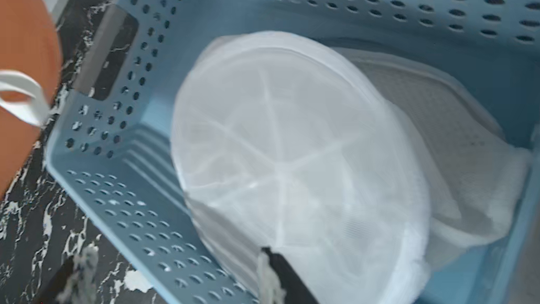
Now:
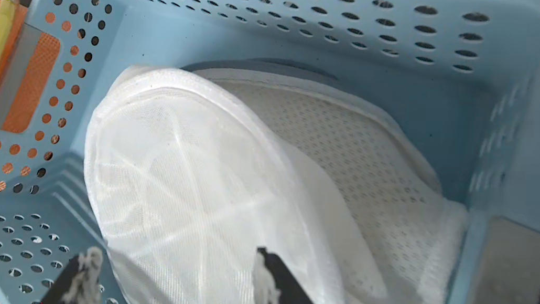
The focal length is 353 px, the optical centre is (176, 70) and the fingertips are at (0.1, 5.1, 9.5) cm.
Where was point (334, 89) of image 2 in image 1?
[405, 59]
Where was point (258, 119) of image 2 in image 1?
[355, 68]
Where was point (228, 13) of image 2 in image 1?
out of view
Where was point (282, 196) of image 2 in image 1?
[371, 134]
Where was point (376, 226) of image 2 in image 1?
[449, 167]
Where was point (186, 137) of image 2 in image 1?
[275, 92]
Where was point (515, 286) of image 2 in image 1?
out of view
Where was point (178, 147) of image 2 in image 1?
[266, 102]
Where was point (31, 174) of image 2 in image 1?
[109, 139]
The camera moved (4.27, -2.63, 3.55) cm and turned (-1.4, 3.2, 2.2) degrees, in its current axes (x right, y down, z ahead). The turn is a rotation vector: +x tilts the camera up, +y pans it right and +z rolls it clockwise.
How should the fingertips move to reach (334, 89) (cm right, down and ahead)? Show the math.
In image 1: (405, 59)
Lens distortion: small
Corrected for the turn = (405, 59) rotated by (1.4, -3.2, -2.2) degrees = (377, 43)
Shift in y = 43 - 89 = -46 px
Pixels from centre = 43 - 70 = -27 px
Depth = (focal length * move down - pixels from centre * move ahead) / shift = (353 * (-2.63) - (-27) * 3.55) / (-46) = (-928.39 - (-95.85)) / (-46) = -832.54 / (-46) = 18.1 cm
Right of the camera = (x - centre x) * depth / focal length = (334 - 176) * 18.1 / 353 = 8.1 cm
Down from the camera = (y - centre y) * depth / focal length = (89 - 70) * 18.1 / 353 = 1.0 cm
Offset = (right, down, depth) - fingertips = (8.1, 1.0, 18.1) - (0.1, 5.1, 9.5) = (8.0, -4.1, 8.6) cm
Is that point where the fingertips would close? no
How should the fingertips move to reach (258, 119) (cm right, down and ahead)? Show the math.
In image 1: (355, 68)
Lens distortion: small
Corrected for the turn = (355, 68) rotated by (1.4, -3.2, -2.2) degrees = (331, 53)
Shift in x = 331 - 258 = 73 px
Pixels from centre = 331 - 176 = 155 px
Depth = (focal length * move right - pixels from centre * move ahead) / shift = (353 * 4.27 - 155 * 3.55) / 73 = (1507.31 - 550.25) / 73 = 957.06 / 73 = 13.1 cm
Right of the camera = (x - centre x) * depth / focal length = (258 - 176) * 13.1 / 353 = 3.0 cm
Down from the camera = (y - centre y) * depth / focal length = (119 - 70) * 13.1 / 353 = 1.8 cm
Offset = (right, down, depth) - fingertips = (3.0, 1.8, 13.1) - (0.1, 5.1, 9.5) = (2.9, -3.3, 3.6) cm
Is that point where the fingertips would close? no
